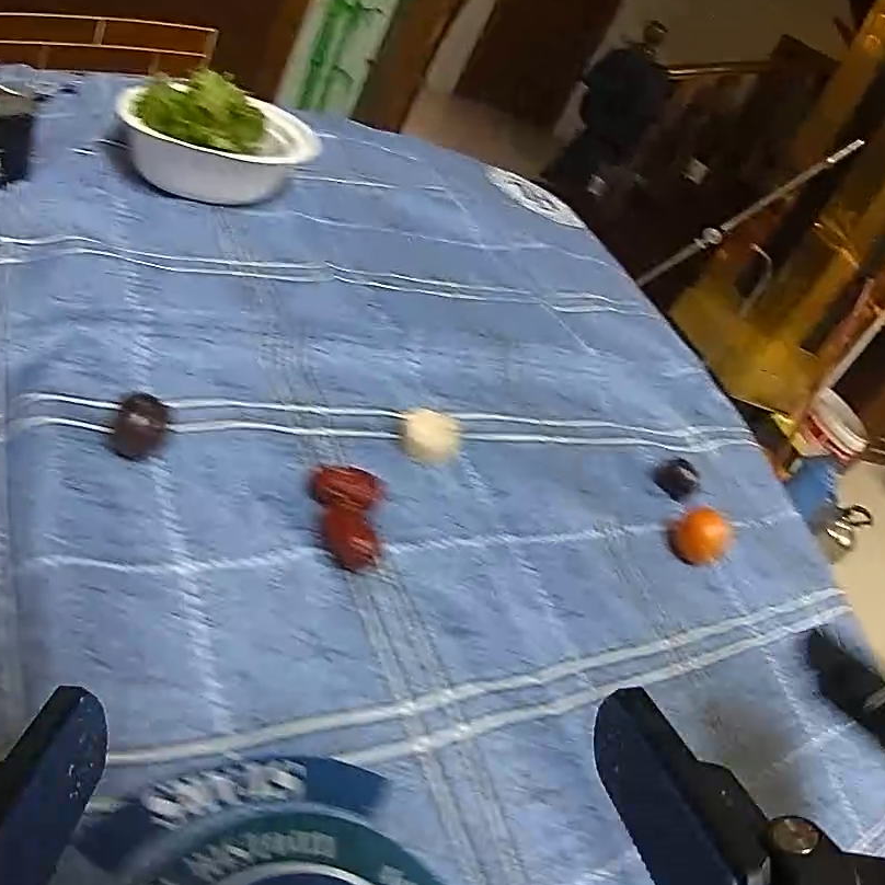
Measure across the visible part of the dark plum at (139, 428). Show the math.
Physical size ≈ 2.7 cm
Edges: (126, 458), (153, 397)
Size in the image = √((153 − 126)² + (458 − 397)²) = 67 px
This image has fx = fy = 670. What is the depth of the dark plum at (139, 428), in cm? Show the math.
Depth = focal length × physical size ÷ size in the image = 670 × 2.7 ÷ 67 = 27.0 cm
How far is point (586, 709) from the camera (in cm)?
26.4
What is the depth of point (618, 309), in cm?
54.8
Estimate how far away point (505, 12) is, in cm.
365.5
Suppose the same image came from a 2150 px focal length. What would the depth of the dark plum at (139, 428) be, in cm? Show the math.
Depth = focal length × physical size ÷ size in the image = 2150 × 2.7 ÷ 67 = 86.6 cm
